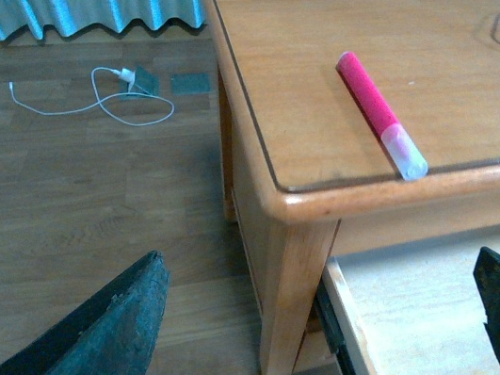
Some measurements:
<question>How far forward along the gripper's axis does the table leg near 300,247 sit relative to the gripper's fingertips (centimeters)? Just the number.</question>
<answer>13.6</answer>
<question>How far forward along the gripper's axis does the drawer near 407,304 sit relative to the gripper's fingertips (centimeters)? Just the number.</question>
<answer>20.1</answer>
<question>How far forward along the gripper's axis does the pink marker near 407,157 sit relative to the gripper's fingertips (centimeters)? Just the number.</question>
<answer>12.7</answer>
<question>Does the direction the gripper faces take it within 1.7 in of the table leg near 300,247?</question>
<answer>No</answer>
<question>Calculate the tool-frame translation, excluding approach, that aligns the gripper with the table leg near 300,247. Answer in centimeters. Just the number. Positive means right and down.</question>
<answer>0.5, 10.3</answer>
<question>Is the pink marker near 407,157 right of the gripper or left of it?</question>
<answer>right</answer>
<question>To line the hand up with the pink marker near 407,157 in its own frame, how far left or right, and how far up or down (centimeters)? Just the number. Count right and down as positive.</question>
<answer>6.6, 2.8</answer>
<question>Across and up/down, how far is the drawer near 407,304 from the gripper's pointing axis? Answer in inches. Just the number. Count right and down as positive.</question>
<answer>4.8, 9.1</answer>
